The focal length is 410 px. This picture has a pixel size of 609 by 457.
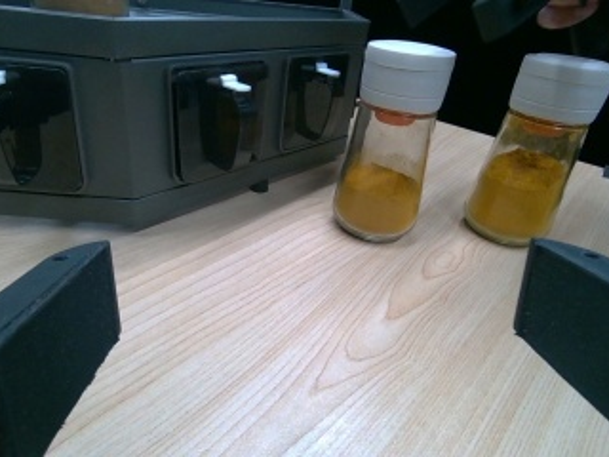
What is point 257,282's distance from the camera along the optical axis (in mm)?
263

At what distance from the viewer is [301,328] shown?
0.23 meters

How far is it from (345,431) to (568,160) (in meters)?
0.26

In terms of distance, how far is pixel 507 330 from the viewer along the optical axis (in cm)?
25.5

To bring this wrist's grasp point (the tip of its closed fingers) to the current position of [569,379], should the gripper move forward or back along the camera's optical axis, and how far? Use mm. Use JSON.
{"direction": "back", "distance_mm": 28}

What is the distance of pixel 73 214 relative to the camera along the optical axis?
0.28 metres

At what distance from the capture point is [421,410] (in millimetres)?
198

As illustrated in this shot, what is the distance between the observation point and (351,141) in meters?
0.30

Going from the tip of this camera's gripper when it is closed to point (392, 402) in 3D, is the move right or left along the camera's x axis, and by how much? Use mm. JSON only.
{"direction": "right", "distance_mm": 41}

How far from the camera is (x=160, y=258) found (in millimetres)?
271

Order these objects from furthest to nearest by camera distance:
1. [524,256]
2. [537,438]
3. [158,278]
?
[524,256], [158,278], [537,438]

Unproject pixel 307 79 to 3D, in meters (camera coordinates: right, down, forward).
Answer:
(0.002, -0.125, 0.346)

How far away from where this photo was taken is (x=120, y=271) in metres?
0.25

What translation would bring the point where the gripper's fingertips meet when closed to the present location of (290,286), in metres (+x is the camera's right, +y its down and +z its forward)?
(-0.010, 0.029, 0.150)

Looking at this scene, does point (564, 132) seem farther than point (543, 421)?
Yes

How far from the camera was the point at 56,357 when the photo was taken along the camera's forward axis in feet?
0.23

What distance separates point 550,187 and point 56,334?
338 mm

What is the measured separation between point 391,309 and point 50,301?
21.6cm

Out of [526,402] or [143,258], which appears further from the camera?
[143,258]

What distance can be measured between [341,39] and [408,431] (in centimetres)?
31.1

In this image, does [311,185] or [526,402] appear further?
[311,185]

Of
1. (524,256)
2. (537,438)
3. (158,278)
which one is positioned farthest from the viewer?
(524,256)

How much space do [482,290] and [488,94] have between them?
23.83 inches

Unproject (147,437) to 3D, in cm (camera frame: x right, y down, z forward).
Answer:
(-6.5, 8.6, 16.6)

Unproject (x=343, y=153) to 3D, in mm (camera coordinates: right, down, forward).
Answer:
(42, -84, 467)

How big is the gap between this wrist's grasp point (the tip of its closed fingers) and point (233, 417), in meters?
0.10

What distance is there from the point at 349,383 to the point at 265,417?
0.05 meters
